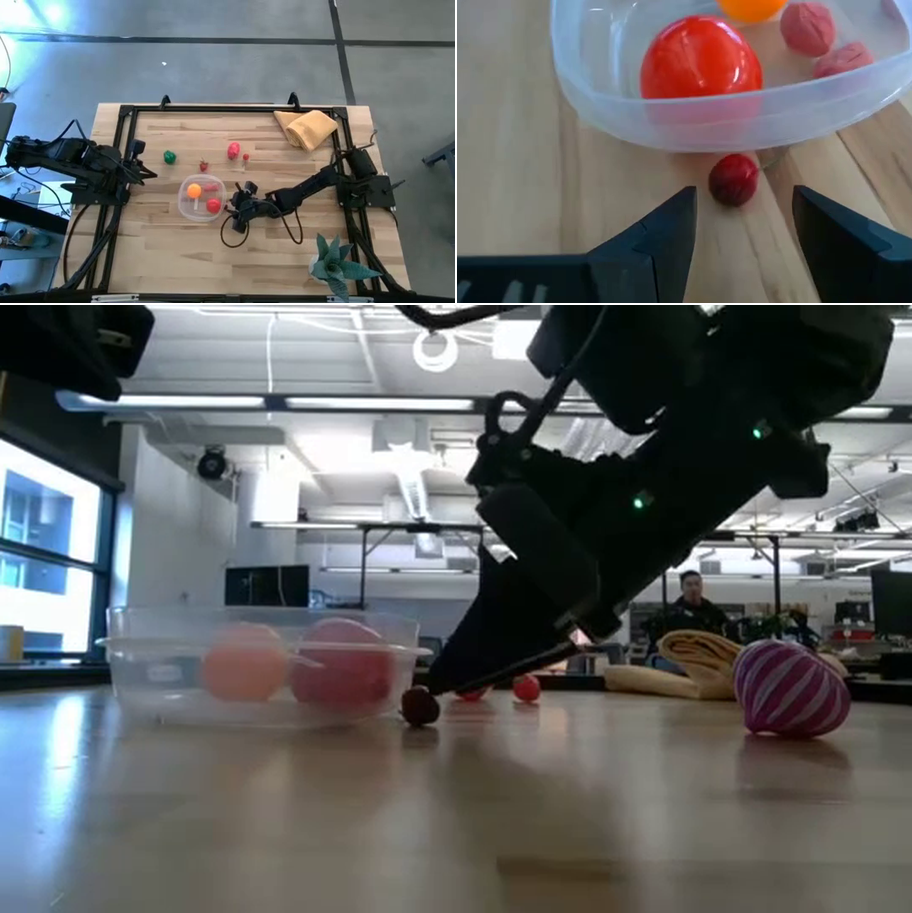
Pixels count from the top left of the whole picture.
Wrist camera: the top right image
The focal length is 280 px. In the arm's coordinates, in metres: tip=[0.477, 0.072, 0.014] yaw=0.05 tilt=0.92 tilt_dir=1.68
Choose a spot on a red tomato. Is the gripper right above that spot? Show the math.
Red tomato: at (698, 58)
Where the gripper would land: (748, 217)
Offset right in the picture: about -0.018 m
Offset up in the picture: about 0.047 m
Picture right, in the arm's axes = (cos(yaw), sin(yaw)) = (cos(0.05), sin(0.05)) = (0.999, 0.050)
Picture up, in the arm's axes = (-sin(yaw), cos(yaw)) = (-0.050, 0.999)
Move = offset right * picture right + offset up * picture up = -0.018 * (0.999, 0.050) + 0.047 * (-0.050, 0.999) = (-0.020, 0.046) m
Goal = tip + move = (0.477, 0.072) + (-0.020, 0.046) = (0.457, 0.118) m
Distance to move = sqrt((-0.020)^2 + 0.046^2) = 0.050 m
Lined up (within 0.02 m)? 0.050 >= 0.02, so no
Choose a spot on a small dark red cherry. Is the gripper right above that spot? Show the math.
Small dark red cherry: at (733, 180)
Where the gripper would land: (748, 217)
Offset right in the picture: about -0.006 m
Offset up in the picture: about 0.013 m
Picture right, in the arm's axes = (cos(yaw), sin(yaw)) = (cos(0.05), sin(0.05)) = (0.999, 0.050)
Picture up, in the arm's axes = (-sin(yaw), cos(yaw)) = (-0.050, 0.999)
Move = offset right * picture right + offset up * picture up = -0.006 * (0.999, 0.050) + 0.013 * (-0.050, 0.999) = (-0.007, 0.013) m
Goal = tip + move = (0.477, 0.072) + (-0.007, 0.013) = (0.470, 0.085) m
Distance to move = sqrt((-0.007)^2 + 0.013^2) = 0.015 m
Lined up (within 0.02 m)? 0.015 < 0.02, so yes
